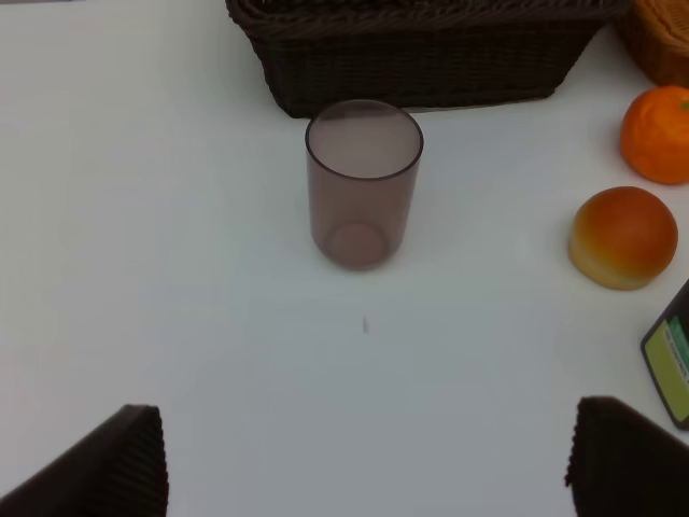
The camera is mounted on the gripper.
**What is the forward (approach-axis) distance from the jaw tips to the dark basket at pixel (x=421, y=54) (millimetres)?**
397 mm

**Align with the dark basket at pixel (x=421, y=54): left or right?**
right

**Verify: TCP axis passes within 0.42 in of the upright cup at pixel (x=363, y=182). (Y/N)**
N

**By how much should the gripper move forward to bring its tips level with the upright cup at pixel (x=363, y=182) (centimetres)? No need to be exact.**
24 cm

